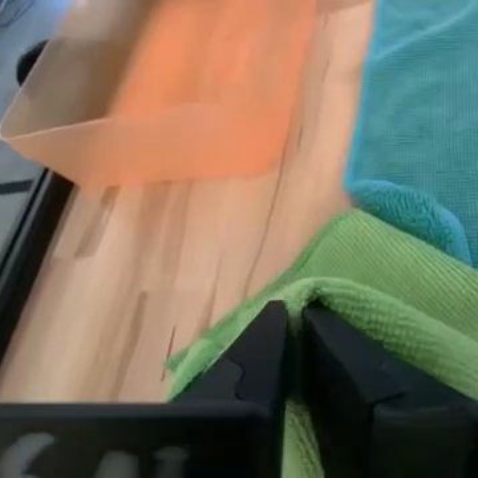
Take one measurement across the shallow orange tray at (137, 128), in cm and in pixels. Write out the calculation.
Physical size ≈ 19.0 cm
Edge pixels: (17, 93), (296, 93)
Size in the image = 296 - 17 = 279 px
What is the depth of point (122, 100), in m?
0.360
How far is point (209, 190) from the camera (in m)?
0.270
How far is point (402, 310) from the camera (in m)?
0.103
